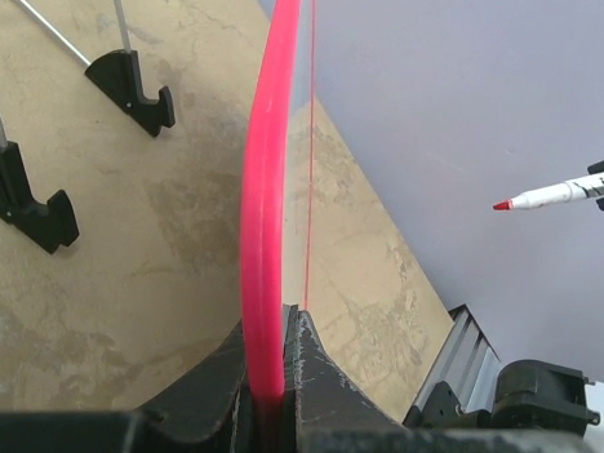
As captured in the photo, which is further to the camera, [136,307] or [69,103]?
[69,103]

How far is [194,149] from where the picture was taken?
0.450 m

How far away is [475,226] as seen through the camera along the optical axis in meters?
0.693

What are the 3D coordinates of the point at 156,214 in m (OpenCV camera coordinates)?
(-0.108, -0.009, 0.376)

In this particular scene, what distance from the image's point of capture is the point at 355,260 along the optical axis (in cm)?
57.2

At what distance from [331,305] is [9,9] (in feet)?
1.174

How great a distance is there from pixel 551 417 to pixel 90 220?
37.0 centimetres

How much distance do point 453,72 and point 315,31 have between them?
0.680 feet

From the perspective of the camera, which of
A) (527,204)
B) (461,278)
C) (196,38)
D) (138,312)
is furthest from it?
(461,278)

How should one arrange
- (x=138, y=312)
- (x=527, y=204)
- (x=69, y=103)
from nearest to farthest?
(x=527, y=204), (x=138, y=312), (x=69, y=103)

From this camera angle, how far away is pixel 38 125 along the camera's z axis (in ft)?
1.099

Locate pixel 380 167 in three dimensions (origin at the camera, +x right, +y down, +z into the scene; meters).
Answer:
(0.113, -0.086, 0.731)

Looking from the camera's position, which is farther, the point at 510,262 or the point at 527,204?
the point at 510,262

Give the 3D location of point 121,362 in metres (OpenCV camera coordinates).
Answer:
(-0.107, 0.081, 0.297)

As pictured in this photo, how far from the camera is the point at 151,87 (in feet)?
1.466

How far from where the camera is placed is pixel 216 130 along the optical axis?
48.8 cm

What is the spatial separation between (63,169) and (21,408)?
0.157 metres

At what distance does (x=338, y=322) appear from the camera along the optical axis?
1.597 ft

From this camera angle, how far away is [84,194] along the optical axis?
0.337 m

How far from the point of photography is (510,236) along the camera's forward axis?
0.676 m

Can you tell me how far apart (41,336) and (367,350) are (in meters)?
0.313

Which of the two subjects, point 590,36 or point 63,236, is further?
point 590,36

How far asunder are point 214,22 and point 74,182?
1.108ft
